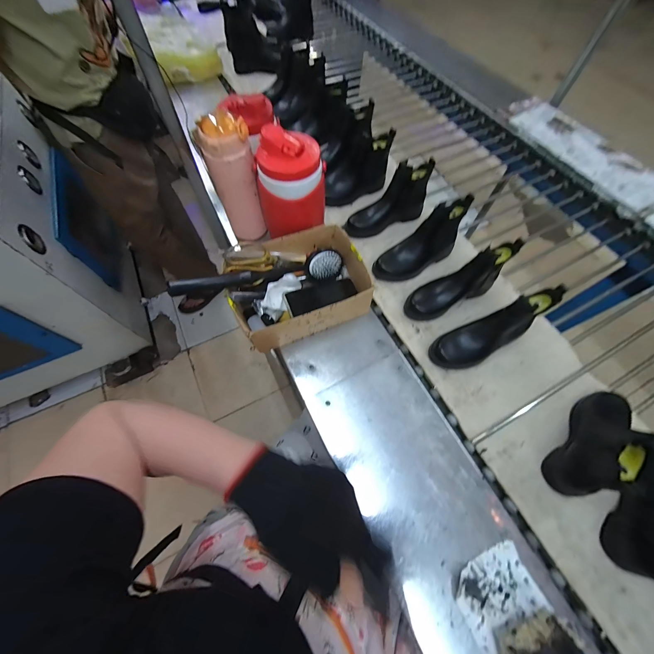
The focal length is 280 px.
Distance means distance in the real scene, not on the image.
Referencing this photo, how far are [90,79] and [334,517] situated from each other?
1097 millimetres

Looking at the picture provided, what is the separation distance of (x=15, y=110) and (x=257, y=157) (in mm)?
1038

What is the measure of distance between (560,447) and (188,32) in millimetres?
1757

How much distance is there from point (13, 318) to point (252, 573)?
1065 mm

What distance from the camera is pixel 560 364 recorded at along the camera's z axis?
61.7 centimetres

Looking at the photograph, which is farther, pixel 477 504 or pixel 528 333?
pixel 528 333

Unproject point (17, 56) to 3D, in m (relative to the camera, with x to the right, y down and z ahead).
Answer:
(-0.685, -0.598, 0.610)

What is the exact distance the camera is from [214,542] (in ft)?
1.265

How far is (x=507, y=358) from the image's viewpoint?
0.621 m

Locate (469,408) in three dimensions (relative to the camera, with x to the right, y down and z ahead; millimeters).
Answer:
(297, 171, 573)

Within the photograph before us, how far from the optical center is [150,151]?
3.161ft

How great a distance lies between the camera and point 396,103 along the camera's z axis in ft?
3.715

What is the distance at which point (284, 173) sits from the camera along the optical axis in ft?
1.768

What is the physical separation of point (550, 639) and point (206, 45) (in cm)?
174.0

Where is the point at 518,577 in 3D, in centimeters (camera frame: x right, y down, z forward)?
(30.0, 39.4, 43.2)

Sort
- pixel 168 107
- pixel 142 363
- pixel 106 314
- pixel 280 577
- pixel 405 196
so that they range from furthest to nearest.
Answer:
pixel 142 363 → pixel 106 314 → pixel 405 196 → pixel 168 107 → pixel 280 577

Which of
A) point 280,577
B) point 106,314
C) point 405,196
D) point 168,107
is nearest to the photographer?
point 280,577

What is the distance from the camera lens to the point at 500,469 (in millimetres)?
526

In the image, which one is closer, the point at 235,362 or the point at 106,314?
the point at 106,314

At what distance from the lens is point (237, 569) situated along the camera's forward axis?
1.104ft

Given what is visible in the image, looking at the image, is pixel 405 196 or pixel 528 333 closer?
pixel 528 333

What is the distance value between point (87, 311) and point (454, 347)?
116.8 centimetres

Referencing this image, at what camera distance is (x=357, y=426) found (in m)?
0.536
